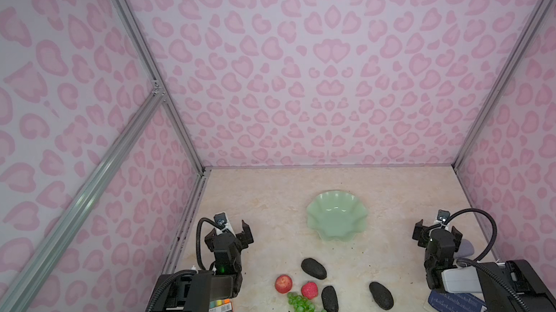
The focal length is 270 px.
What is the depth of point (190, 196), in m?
1.20
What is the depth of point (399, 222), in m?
1.05
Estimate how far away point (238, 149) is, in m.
1.19
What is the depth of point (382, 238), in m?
1.00
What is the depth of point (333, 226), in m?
1.03
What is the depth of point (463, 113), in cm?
106.5
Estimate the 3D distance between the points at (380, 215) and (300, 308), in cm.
47.4
